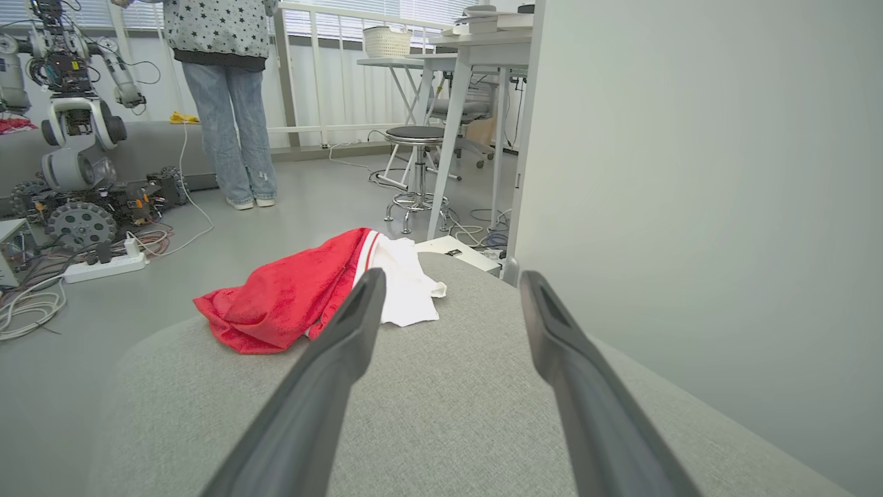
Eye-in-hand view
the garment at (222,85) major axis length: 0.64m
